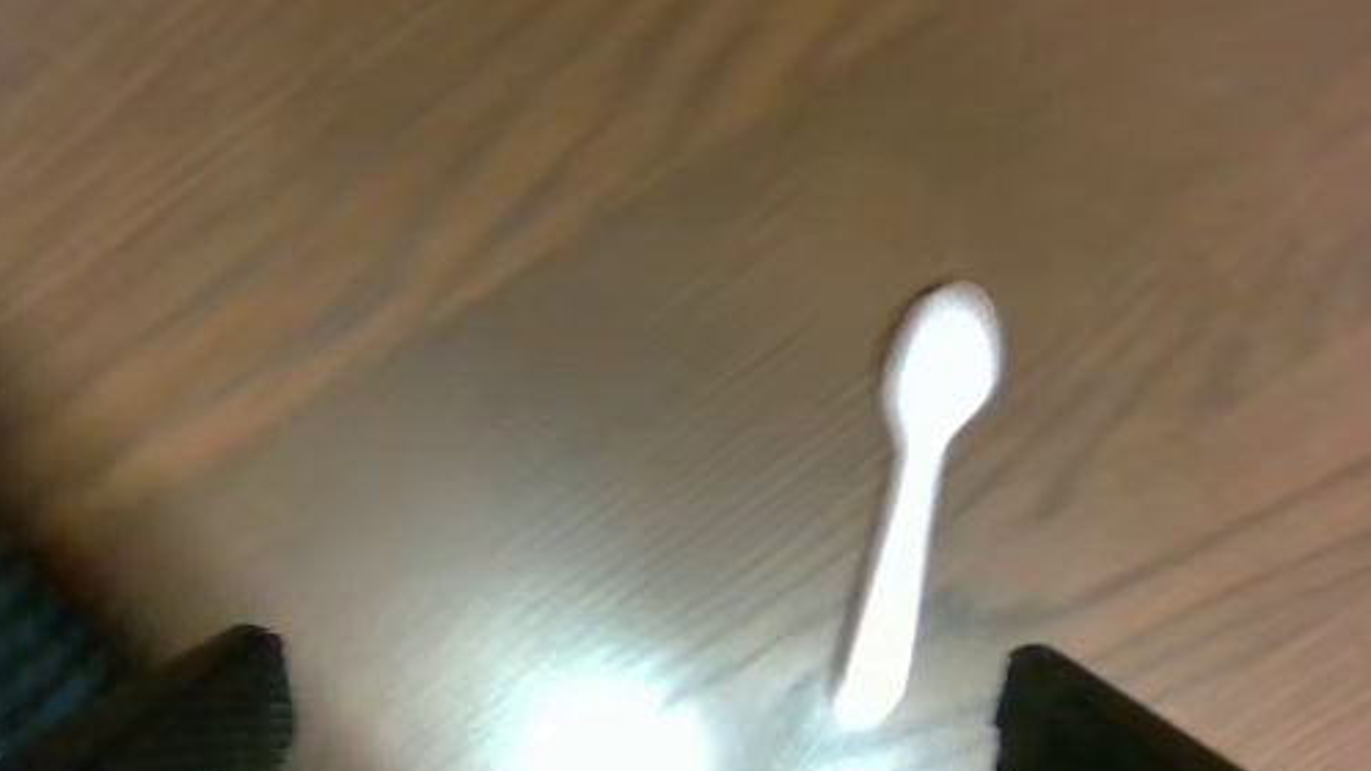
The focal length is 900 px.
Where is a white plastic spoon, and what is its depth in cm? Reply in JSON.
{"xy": [940, 373], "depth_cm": 31.2}
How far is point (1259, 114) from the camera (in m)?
0.308
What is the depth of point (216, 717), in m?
0.082
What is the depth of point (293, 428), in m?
0.305
